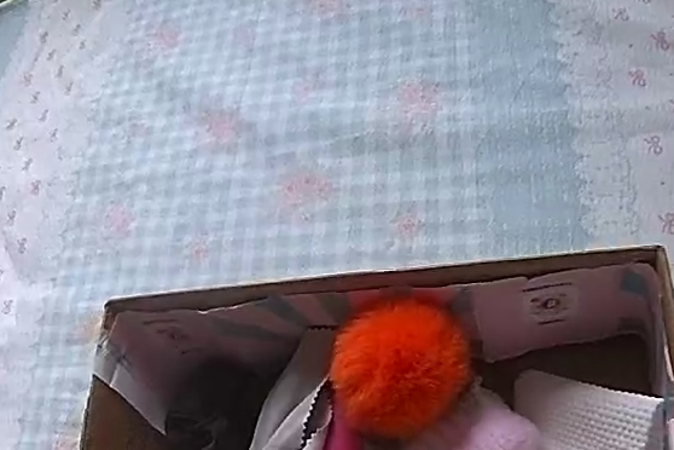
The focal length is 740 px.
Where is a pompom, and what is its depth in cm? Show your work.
Position in the image: (402, 367)
Endpoints: (340, 404), (458, 326)
Span in pixels = sqrt((458 - 340)^2 + (404 - 326)^2) = 141 px
Real span: about 7.1 cm
Distance from the camera = focal length * real span / span in pixels = 740 * 7.1 / 141 = 37.3 cm
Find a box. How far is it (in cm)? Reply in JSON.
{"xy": [597, 317], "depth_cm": 40.4}
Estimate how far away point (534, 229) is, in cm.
48.1
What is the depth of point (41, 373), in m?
0.535
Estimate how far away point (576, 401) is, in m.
0.396
